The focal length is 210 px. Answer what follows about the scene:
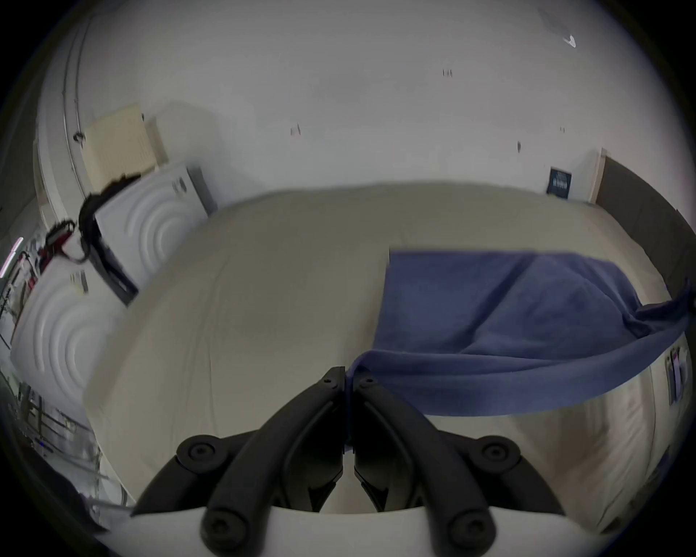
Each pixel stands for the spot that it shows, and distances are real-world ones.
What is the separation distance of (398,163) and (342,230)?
0.48 meters

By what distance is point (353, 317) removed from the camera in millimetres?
331

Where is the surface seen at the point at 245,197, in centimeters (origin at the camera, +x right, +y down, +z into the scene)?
(-54.3, -43.3, 94.9)

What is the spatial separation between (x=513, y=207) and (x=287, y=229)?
74.0cm

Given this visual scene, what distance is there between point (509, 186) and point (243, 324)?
1.12 meters

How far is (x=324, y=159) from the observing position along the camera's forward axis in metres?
0.78

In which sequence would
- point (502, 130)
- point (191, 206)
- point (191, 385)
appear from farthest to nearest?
point (191, 206) → point (502, 130) → point (191, 385)

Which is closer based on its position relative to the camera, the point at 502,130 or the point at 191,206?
the point at 502,130

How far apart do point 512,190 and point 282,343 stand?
1.01 m

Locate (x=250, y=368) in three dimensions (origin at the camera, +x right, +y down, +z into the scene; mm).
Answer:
(-156, 143, 287)

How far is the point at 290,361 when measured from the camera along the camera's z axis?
29.0 cm

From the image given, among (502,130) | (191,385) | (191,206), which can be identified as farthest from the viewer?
(191,206)

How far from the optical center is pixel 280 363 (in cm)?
28.9

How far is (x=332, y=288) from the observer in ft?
1.25

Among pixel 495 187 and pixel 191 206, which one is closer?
pixel 495 187

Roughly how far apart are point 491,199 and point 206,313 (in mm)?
900

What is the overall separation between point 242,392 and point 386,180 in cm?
87.3

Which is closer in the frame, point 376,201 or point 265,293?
point 265,293

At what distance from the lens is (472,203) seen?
21.87 inches

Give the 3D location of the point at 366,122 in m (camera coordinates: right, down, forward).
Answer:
(0.069, -0.606, 0.643)

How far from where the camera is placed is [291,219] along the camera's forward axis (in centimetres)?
59.7

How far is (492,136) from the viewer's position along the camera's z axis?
56.7 cm

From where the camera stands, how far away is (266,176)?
2.825 ft
